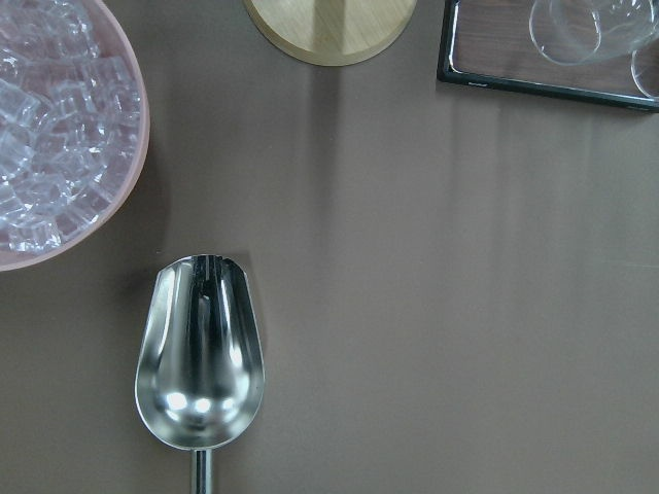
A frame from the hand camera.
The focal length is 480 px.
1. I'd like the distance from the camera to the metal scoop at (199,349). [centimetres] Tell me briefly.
37.1 centimeters from the camera.
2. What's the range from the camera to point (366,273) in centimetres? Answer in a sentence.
I'd say 40.9 centimeters.
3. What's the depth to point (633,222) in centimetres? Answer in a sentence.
It's about 42.7 centimeters away.
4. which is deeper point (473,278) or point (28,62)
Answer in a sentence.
Point (473,278) is more distant.
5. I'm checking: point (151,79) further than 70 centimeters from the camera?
no
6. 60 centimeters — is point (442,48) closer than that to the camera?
yes
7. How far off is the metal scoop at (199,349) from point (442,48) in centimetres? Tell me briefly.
About 31.6 centimeters apart.
